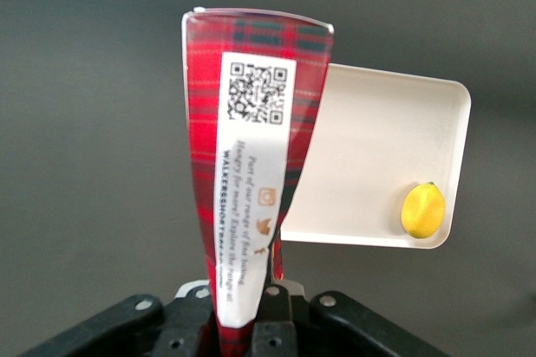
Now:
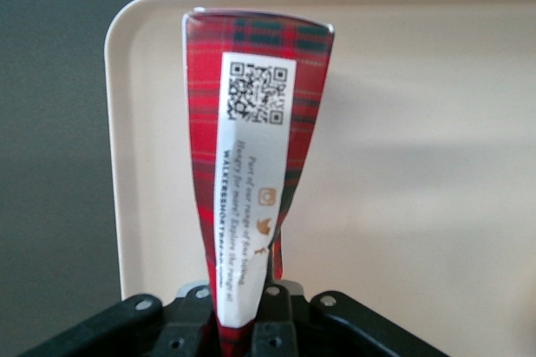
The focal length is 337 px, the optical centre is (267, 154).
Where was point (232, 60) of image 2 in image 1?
moved
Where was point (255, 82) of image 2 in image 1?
moved
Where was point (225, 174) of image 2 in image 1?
moved
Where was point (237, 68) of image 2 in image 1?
moved
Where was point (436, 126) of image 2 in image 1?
[358, 124]
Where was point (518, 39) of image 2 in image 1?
[394, 93]
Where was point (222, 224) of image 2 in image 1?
moved
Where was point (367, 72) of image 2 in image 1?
[333, 98]
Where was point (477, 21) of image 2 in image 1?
[379, 83]
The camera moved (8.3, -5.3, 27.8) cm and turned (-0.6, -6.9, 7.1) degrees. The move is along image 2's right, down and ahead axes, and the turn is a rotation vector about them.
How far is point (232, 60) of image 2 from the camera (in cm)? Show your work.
Match in image 1: it moved, so can't triangulate
Estimated depth ≈ 8.2 cm
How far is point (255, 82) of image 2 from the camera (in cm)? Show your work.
Match in image 1: it moved, so can't triangulate
Estimated depth ≈ 8.2 cm
